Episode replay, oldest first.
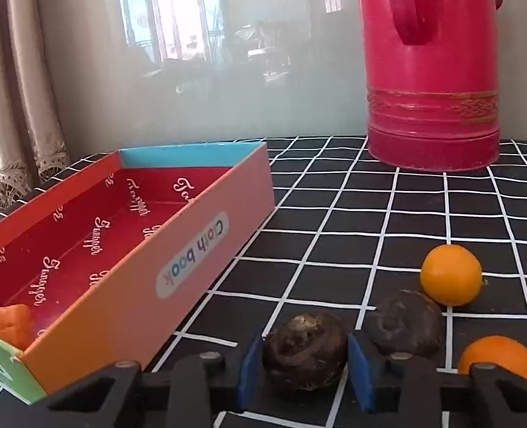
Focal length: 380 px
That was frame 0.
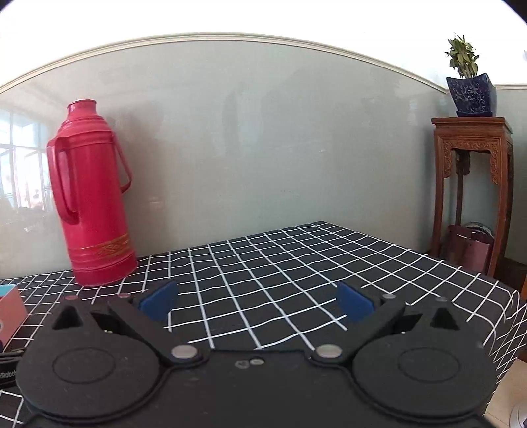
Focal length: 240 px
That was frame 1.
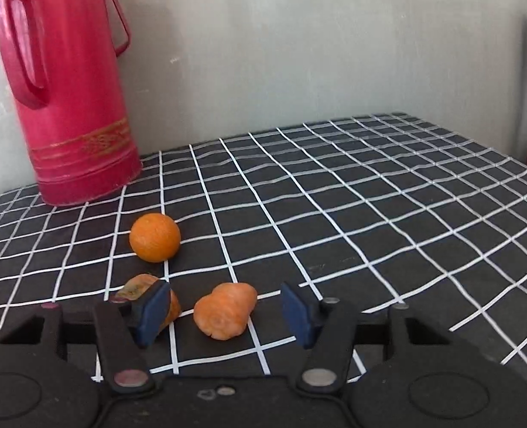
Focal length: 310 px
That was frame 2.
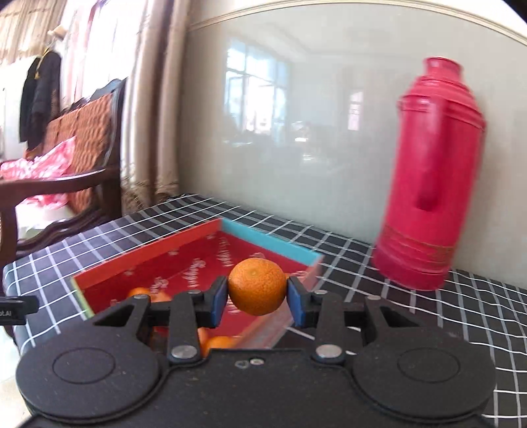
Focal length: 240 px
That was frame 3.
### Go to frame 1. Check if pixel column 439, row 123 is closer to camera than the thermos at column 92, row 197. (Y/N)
N

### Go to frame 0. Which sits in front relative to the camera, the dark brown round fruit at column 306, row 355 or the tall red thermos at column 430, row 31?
The dark brown round fruit

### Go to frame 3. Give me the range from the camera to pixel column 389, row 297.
29.6 cm

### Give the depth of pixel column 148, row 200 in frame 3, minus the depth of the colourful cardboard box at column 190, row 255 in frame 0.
43.9 cm

